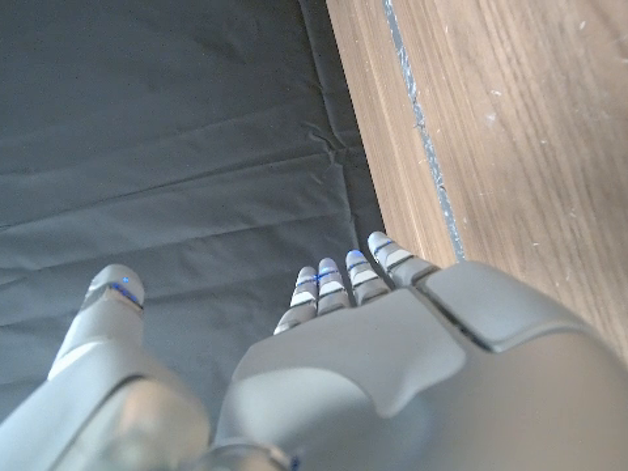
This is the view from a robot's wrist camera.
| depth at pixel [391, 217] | 44.9 cm |
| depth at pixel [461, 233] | 24.0 cm |
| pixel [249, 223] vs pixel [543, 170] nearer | pixel [543, 170] |
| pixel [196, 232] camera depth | 52.1 cm |
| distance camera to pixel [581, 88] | 11.4 cm |
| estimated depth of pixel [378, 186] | 49.0 cm |
